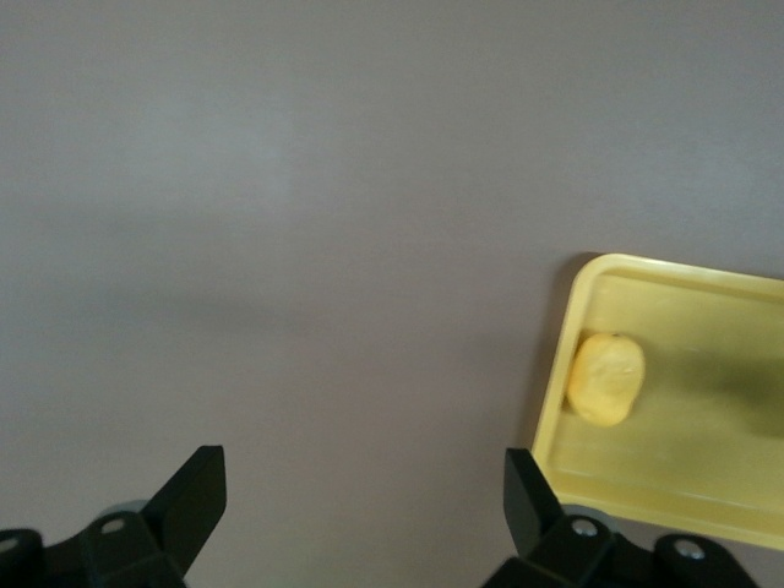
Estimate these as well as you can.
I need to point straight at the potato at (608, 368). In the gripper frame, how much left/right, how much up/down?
0.204 meters to the right; 0.024 meters down
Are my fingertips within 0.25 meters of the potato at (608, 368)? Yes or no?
no
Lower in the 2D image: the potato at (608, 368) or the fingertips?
the fingertips
